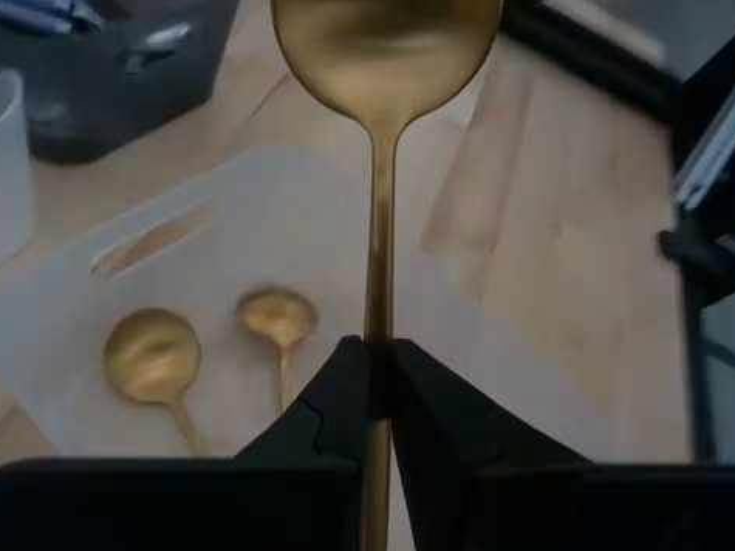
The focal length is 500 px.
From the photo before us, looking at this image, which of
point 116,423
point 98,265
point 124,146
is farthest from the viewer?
point 124,146

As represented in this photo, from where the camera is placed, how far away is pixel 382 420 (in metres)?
0.10

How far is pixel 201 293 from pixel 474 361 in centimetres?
15.0

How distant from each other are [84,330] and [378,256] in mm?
162

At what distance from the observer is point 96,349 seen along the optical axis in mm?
209

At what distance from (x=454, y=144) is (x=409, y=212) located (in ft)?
0.29

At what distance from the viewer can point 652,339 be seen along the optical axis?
34.4 cm

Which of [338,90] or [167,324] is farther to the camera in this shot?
[167,324]

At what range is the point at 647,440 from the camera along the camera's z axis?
0.979ft

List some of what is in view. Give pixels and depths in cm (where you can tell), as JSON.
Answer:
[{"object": "gold spoon", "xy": [379, 59], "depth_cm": 11.1}, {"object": "clear tray", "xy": [42, 313]}]

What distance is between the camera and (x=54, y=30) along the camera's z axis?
27.9cm

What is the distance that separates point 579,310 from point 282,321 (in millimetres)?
203

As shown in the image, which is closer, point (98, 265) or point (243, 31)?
point (98, 265)

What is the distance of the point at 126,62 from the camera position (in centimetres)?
22.5

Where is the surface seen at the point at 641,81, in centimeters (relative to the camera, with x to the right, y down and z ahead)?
(26.9, -19.1, 50.7)

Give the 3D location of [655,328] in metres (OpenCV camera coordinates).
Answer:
(0.196, 0.037, 0.351)

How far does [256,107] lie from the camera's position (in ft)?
1.06

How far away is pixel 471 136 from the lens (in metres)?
0.39
